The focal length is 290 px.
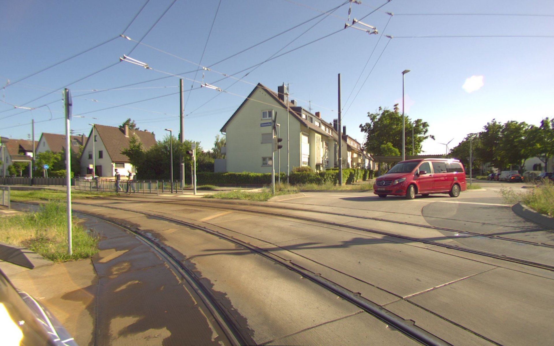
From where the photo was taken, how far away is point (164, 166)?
119 feet

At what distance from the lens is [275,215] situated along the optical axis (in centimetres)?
934

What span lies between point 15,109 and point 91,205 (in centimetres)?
973

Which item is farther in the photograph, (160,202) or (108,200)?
(108,200)

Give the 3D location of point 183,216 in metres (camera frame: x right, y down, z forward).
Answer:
(-3.01, 1.45, 9.71)

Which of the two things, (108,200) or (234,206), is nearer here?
(234,206)

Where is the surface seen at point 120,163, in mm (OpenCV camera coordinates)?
(-26423, -1516, 49941)

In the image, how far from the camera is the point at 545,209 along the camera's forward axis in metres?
7.50

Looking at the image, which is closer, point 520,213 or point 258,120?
point 520,213

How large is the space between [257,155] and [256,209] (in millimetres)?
24355

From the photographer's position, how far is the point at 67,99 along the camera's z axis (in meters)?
5.05

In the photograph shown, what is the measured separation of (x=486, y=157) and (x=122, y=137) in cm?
8258

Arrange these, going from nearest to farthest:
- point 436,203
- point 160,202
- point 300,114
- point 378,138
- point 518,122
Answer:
1. point 436,203
2. point 160,202
3. point 300,114
4. point 378,138
5. point 518,122

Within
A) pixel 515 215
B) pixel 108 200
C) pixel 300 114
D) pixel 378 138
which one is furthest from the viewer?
pixel 378 138

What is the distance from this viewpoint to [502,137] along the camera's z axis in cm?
5810

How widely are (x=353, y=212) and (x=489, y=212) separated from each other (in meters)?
3.82

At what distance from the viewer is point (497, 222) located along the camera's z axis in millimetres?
7193

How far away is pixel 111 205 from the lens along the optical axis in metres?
13.9

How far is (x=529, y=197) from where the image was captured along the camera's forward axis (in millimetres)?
9184

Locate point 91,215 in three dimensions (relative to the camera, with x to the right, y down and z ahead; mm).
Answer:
(-6479, 1513, 10297)

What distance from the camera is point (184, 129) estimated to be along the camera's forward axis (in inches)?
1168

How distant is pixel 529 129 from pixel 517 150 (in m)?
6.78

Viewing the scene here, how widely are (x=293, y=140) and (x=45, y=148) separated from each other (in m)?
55.4
